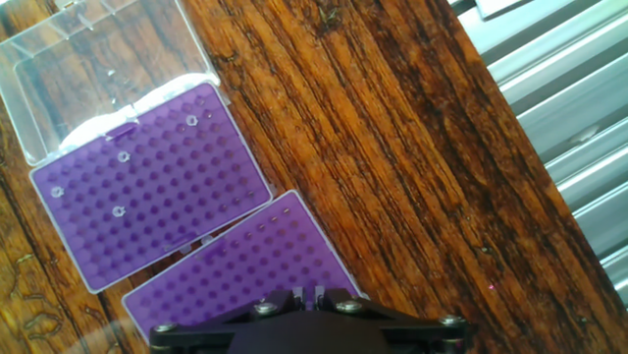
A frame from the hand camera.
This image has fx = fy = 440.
| est. distance the point at (265, 29) to the point at (196, 300) (metres) | 0.181 |
| est. distance the point at (146, 219) to the point at (158, 200) (metres) | 0.013 |
| est. distance the point at (372, 79) to the point at (10, 305) (metres) | 0.295 |
